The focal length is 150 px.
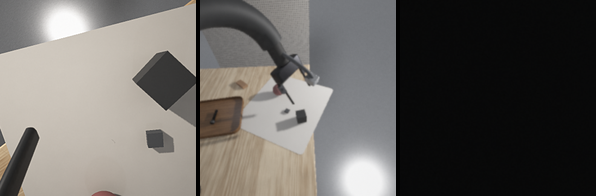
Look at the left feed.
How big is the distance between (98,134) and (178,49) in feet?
0.454

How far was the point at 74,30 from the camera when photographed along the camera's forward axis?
3.003 ft

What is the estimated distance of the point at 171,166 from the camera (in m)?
0.199

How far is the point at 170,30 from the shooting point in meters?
0.163

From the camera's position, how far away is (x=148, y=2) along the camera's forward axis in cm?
83.4

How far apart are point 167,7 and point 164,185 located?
0.921m

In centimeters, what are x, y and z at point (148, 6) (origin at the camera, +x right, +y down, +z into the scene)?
(27.9, -50.5, 83.9)

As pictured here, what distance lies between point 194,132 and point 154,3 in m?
0.876

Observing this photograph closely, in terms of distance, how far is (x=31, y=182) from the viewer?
0.766 ft

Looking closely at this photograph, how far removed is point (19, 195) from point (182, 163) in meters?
0.250

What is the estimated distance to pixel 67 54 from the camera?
18.2 centimetres

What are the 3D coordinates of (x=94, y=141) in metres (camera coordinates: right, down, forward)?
(-0.005, 0.059, 0.204)

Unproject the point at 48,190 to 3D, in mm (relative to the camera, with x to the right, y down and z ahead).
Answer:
(-76, 143, 233)

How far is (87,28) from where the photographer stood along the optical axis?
903 mm

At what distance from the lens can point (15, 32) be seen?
96.1 centimetres

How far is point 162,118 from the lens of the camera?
18.6 centimetres

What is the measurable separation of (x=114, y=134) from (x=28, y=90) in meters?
0.127
